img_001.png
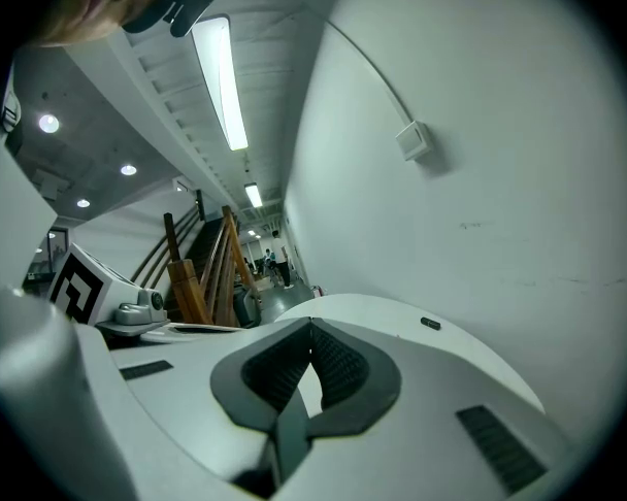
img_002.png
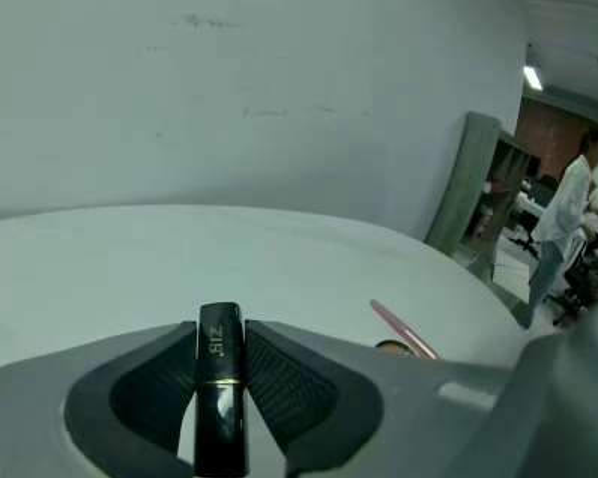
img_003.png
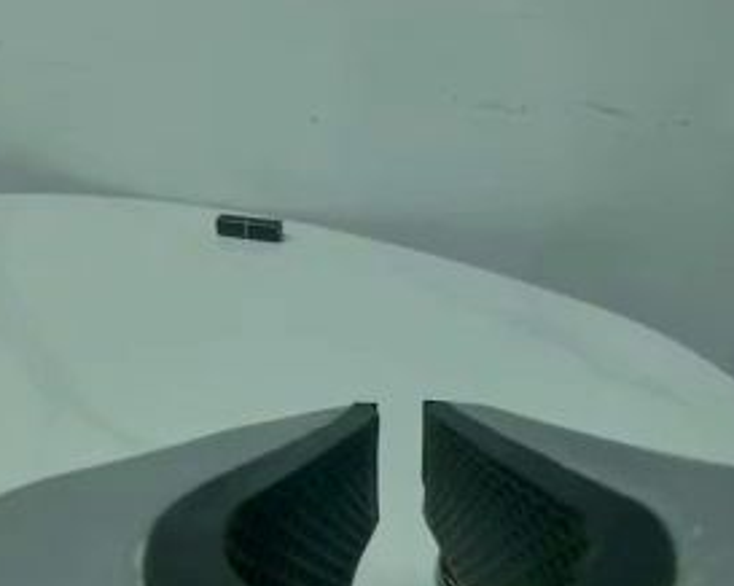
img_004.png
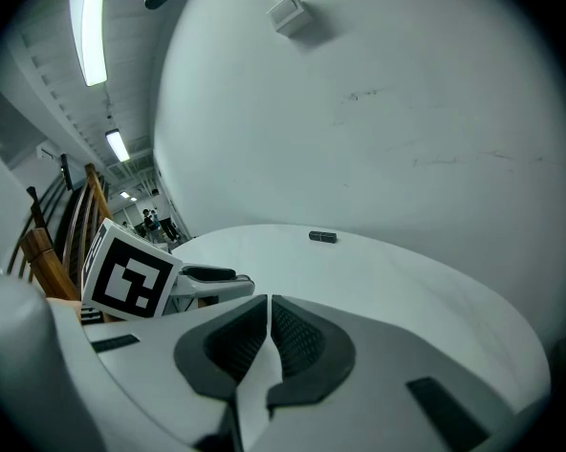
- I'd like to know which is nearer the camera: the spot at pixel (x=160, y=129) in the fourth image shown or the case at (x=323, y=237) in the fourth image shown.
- The case at (x=323, y=237) in the fourth image shown.
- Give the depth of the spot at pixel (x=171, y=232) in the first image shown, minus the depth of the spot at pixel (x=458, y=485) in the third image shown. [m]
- 2.75 m.
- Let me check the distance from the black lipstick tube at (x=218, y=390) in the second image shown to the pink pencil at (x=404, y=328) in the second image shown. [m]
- 0.21 m.
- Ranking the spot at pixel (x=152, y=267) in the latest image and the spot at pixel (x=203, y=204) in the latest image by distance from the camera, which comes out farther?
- The spot at pixel (x=203, y=204) in the latest image.
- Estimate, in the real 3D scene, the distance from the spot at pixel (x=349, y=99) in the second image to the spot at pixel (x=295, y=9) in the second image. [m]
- 0.22 m.
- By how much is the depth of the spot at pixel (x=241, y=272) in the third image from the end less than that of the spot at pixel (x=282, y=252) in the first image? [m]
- 3.85 m.
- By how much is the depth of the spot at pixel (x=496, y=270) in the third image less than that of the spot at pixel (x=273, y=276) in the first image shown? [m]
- 3.77 m.
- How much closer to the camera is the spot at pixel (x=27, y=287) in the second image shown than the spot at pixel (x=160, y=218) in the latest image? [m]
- 3.01 m.
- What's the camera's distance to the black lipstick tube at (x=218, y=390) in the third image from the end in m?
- 0.10 m.
